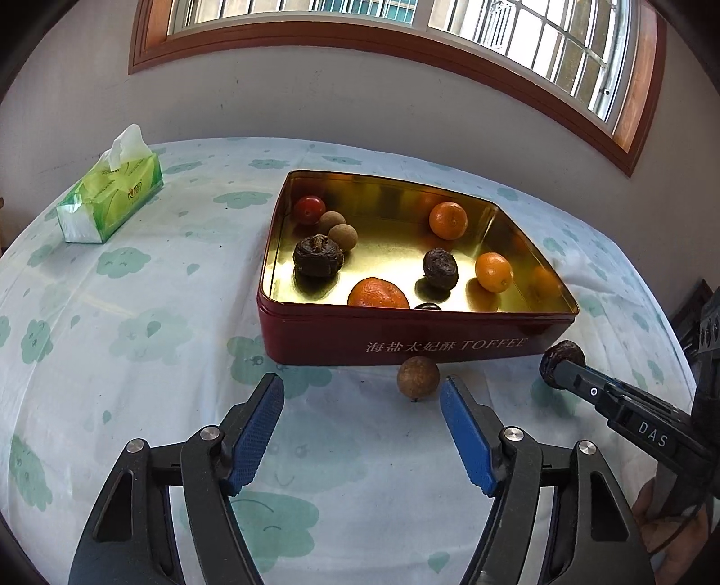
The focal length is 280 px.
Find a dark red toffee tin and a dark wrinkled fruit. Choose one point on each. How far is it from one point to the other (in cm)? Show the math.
Dark red toffee tin: pixel (308, 323), depth ≈ 13.3 cm
Dark wrinkled fruit: pixel (318, 257), depth ≈ 19.8 cm
Offset in the image plane ≈ 4.4 cm
Depth offset = 19.8 - 13.3 = 6.5 cm
Distance = sqrt(offset in the image plane^2 + depth offset^2) = sqrt(4.4^2 + 6.5^2) = 7.8 cm
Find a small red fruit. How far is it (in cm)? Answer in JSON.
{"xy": [308, 208], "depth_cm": 24.0}
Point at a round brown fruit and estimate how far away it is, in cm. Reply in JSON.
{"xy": [418, 376], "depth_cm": 14.9}
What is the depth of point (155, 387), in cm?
12.6
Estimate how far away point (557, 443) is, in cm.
14.5
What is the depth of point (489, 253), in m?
0.235
